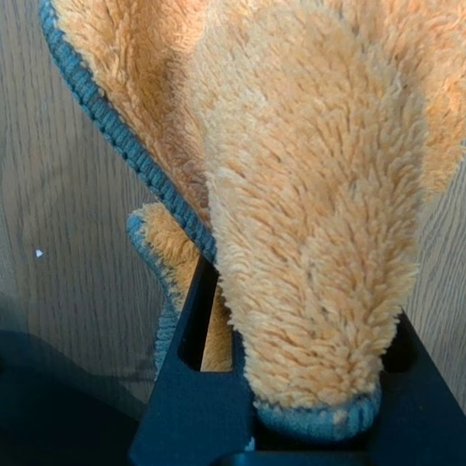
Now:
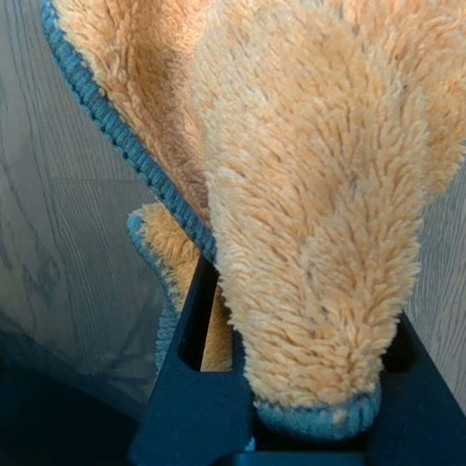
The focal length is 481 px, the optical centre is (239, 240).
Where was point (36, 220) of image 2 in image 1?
out of view
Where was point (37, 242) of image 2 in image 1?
out of view
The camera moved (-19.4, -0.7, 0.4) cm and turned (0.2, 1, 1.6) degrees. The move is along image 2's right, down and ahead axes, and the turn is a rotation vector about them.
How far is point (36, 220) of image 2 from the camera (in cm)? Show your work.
Match in image 1: out of view, so can't triangulate
Estimated depth ≈ 45.4 cm
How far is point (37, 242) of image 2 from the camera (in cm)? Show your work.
Match in image 1: out of view, so can't triangulate
Estimated depth ≈ 46.4 cm
